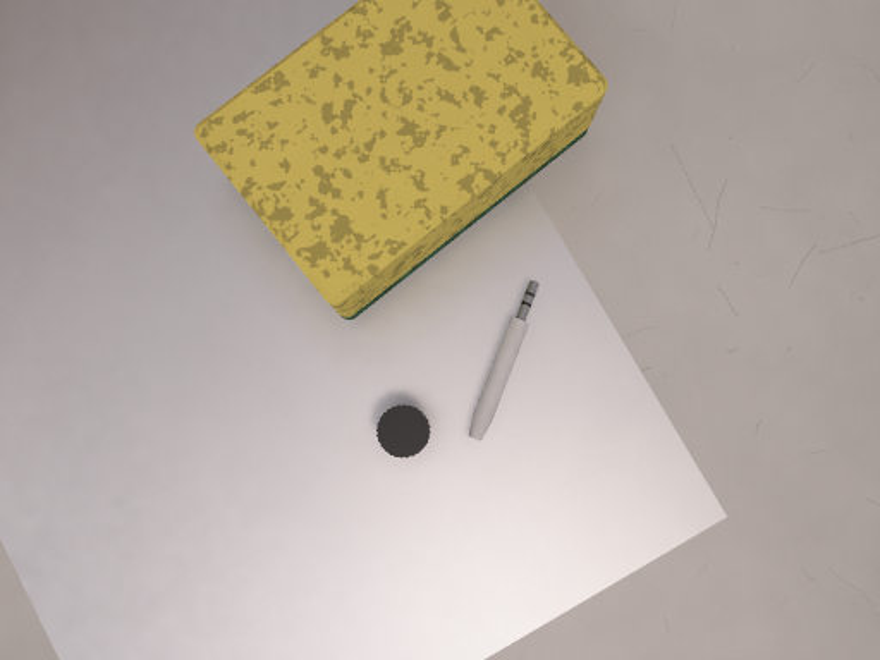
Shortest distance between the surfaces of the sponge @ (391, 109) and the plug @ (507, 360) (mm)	27
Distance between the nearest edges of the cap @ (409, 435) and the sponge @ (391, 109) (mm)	33
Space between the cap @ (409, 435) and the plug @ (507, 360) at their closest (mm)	12
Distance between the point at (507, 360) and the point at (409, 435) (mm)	41
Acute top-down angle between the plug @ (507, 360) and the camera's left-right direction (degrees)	69
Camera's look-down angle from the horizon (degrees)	83
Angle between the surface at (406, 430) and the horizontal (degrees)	0
